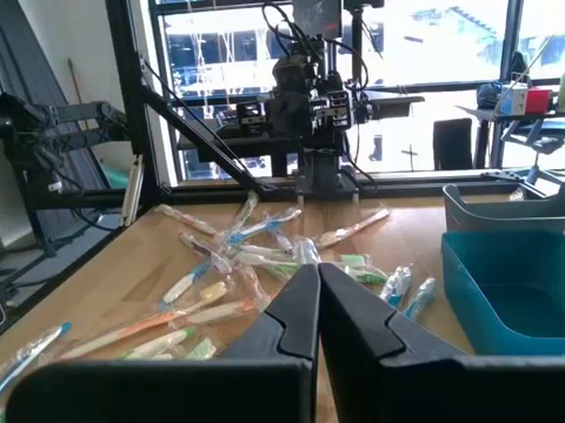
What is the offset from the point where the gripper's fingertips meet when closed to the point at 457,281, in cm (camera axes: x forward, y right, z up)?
(26.1, 15.9, -5.0)

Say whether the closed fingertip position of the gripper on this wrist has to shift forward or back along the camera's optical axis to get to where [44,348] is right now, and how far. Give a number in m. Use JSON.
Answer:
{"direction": "forward", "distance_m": 0.261}

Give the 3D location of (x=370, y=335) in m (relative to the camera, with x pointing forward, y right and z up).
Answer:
(0.065, 0.015, -0.021)

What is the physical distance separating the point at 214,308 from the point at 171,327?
0.048 meters

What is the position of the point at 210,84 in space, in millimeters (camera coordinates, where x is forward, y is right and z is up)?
(3586, -678, 1201)

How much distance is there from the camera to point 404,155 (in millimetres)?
3666

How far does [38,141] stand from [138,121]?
226 millimetres

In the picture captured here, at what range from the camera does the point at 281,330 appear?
66 millimetres

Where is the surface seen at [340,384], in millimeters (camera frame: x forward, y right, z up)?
(80, 12, -37)

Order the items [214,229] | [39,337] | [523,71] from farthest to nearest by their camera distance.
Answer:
1. [523,71]
2. [214,229]
3. [39,337]

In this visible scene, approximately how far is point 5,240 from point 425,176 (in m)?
2.922

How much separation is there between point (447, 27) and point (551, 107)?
1.471 meters

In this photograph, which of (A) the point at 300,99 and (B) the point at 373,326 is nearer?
(B) the point at 373,326

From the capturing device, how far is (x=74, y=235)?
280.8cm

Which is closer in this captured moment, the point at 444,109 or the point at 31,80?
the point at 31,80

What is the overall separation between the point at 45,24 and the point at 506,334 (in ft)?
12.773

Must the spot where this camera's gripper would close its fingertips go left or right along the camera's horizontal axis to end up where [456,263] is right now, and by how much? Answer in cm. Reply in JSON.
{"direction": "right", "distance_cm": 15.8}

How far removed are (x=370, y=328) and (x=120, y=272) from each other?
509 mm

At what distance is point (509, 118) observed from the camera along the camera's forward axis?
86.24 inches

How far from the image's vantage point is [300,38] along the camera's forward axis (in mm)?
635

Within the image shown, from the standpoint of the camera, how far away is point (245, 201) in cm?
76.7

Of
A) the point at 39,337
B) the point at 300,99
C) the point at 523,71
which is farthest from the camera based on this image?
the point at 523,71

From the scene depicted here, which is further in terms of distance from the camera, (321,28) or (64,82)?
(64,82)

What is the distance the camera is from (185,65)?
11.734 feet

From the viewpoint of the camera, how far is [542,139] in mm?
3007

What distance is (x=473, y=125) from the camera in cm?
328.0

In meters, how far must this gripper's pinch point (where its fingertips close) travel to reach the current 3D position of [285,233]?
0.502
